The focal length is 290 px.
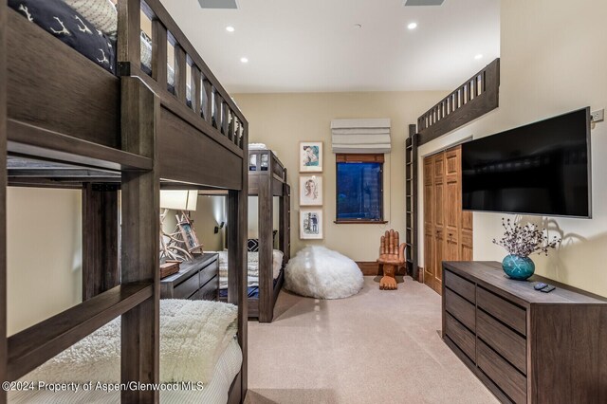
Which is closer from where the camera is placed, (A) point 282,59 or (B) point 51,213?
(B) point 51,213

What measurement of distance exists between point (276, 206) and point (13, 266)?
3.65 meters

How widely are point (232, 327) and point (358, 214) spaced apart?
370cm

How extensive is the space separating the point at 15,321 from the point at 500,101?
389cm

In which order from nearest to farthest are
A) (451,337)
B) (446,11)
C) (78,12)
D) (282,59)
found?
(78,12), (451,337), (446,11), (282,59)

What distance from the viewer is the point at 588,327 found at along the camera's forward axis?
155 centimetres

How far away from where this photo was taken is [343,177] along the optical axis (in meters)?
5.08

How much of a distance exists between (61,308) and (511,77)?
3929 millimetres

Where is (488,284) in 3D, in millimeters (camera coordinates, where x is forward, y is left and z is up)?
(1943, -1231, -545)

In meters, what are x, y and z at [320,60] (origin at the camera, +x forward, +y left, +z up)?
(3.87, -0.22, 1.87)

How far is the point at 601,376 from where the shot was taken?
1542 mm

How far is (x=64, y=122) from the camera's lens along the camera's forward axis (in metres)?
0.55

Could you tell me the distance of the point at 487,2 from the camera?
2787 mm

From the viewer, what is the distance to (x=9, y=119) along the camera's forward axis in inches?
14.8

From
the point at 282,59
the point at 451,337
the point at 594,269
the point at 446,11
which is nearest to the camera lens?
the point at 594,269

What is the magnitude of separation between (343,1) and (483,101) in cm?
167

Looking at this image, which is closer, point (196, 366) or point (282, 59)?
point (196, 366)

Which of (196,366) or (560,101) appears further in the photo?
(560,101)

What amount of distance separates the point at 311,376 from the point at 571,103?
2538 millimetres

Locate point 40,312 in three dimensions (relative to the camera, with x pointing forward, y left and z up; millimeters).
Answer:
(1840, 1655, -695)

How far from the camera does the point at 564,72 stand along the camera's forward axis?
198 centimetres

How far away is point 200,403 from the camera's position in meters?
1.05

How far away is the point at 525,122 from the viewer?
2344 mm
